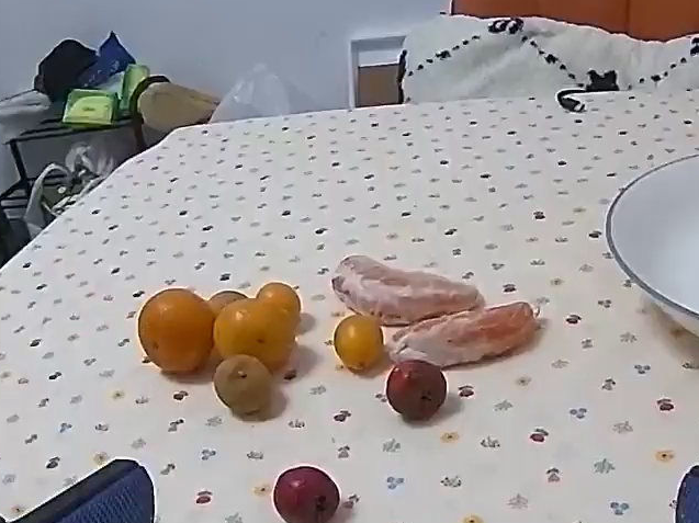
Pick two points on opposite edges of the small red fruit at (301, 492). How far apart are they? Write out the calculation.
Actual size ≈ 2.6 cm
Edges: (282, 473), (330, 521)
Size in the image = √((330 - 282)² + (521 - 473)²) = 68 px
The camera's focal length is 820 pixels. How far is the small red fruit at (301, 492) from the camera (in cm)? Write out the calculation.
Distance from the camera = focal length · actual size / size in the image = 820 · 2.6 / 68 = 31.4 cm
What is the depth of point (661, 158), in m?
0.560
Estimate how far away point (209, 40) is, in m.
2.020
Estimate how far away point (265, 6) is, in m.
1.950
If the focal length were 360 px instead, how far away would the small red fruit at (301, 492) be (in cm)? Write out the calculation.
Distance from the camera = focal length · actual size / size in the image = 360 · 2.6 / 68 = 13.8 cm
